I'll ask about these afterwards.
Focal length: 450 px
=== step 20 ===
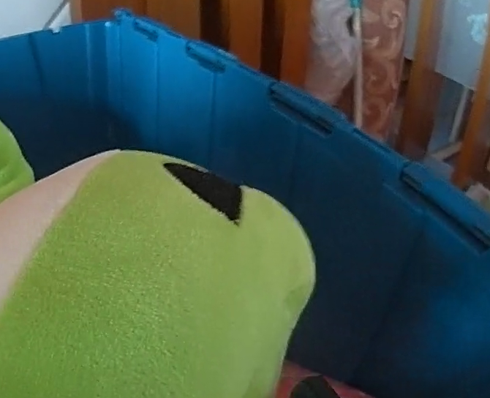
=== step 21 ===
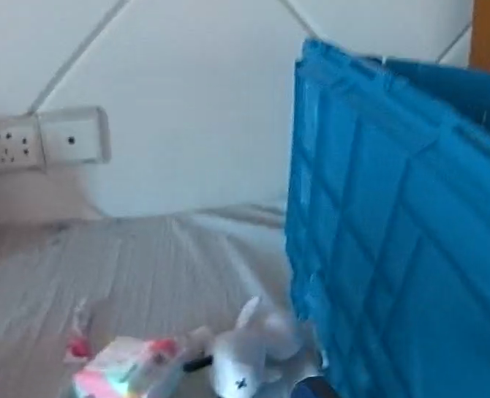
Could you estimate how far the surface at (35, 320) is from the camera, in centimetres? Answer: ~44.2 cm.
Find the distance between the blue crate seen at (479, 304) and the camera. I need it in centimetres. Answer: ~15.7 cm.
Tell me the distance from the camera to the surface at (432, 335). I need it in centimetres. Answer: ~18.6 cm.
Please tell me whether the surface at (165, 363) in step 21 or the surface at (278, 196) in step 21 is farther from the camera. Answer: The surface at (278, 196) in step 21.
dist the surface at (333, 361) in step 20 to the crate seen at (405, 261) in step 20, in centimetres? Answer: ~9.2 cm.
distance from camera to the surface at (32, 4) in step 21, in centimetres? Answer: ~47.5 cm.
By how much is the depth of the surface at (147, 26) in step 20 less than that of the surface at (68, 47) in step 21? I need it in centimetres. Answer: 9.0 cm.
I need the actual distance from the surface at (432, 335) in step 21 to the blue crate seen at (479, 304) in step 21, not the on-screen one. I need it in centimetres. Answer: ~3.7 cm.
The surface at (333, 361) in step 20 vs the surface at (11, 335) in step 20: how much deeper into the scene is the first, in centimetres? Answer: ~20.3 cm.
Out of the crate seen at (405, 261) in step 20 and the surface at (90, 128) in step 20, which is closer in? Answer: The crate seen at (405, 261) in step 20.
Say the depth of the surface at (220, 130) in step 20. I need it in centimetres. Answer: ~34.9 cm.
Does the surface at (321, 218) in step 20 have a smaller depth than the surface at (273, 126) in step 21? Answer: Yep.
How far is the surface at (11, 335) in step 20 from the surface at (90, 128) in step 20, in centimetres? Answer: ~48.9 cm.
